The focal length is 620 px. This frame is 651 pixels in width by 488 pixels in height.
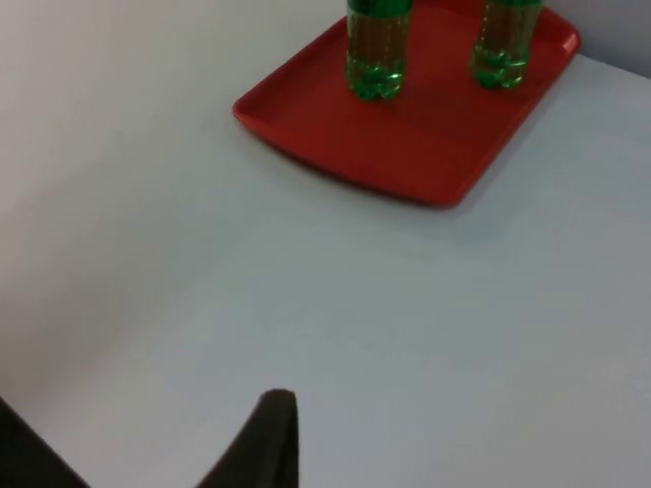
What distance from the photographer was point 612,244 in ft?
1.716

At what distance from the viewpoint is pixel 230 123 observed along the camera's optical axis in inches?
24.95

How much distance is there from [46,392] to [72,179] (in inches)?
8.86

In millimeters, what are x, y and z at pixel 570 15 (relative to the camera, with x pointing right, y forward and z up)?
(283, 722, 284)

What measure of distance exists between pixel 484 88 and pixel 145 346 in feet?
1.456

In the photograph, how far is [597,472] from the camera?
39.6 cm

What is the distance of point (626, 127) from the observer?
0.626 meters

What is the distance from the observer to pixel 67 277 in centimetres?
50.3

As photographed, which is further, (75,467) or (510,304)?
(510,304)

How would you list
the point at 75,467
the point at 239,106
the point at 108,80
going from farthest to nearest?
1. the point at 108,80
2. the point at 239,106
3. the point at 75,467

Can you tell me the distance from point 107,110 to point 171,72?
89 mm

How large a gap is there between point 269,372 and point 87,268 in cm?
18.1

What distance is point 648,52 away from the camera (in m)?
0.690

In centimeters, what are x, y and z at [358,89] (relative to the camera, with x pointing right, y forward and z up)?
(3.6, 65.4, 18.1)

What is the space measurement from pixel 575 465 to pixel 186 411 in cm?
25.7

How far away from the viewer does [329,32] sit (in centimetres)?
72.2

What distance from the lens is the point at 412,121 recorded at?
0.633 m

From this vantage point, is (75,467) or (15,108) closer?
(75,467)

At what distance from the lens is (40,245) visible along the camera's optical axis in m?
0.526

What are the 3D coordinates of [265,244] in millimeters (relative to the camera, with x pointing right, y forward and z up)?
(-50, 526, 15)

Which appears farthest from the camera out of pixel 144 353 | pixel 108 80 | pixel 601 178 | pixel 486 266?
pixel 108 80

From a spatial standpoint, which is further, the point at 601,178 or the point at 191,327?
the point at 601,178

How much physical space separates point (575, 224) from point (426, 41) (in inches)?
12.37
